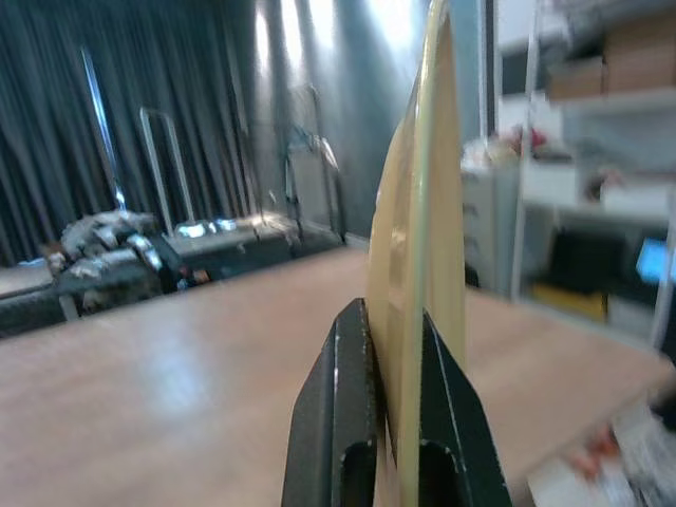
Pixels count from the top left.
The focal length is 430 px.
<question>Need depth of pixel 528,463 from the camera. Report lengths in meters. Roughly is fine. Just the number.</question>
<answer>0.32</answer>
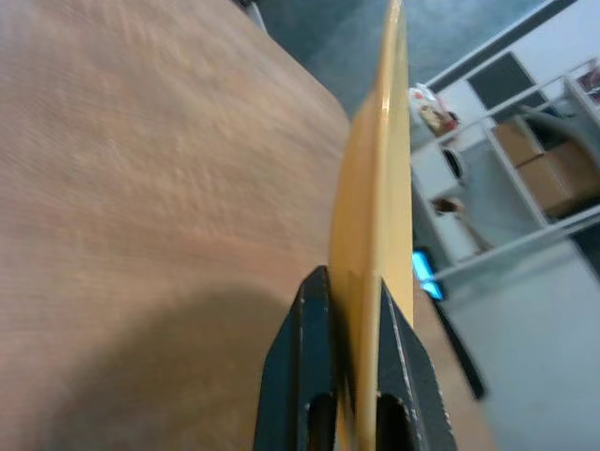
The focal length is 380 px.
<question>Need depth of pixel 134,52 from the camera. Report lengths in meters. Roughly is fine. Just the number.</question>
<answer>0.26</answer>
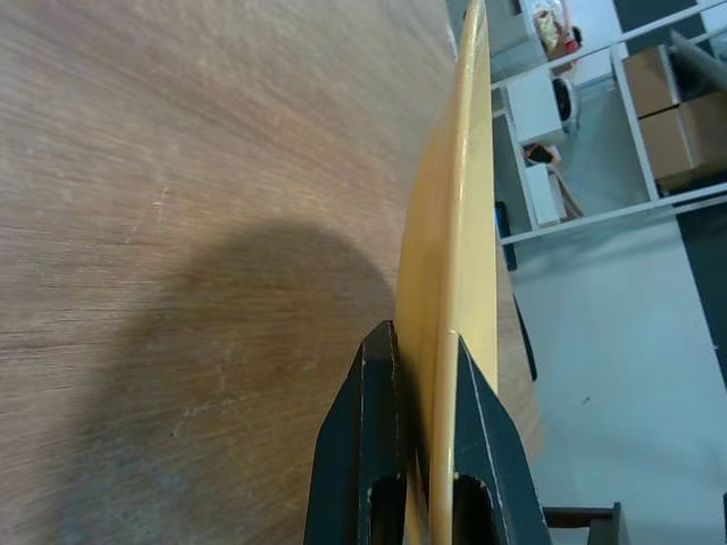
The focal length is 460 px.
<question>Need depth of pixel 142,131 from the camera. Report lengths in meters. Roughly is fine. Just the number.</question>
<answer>0.15</answer>
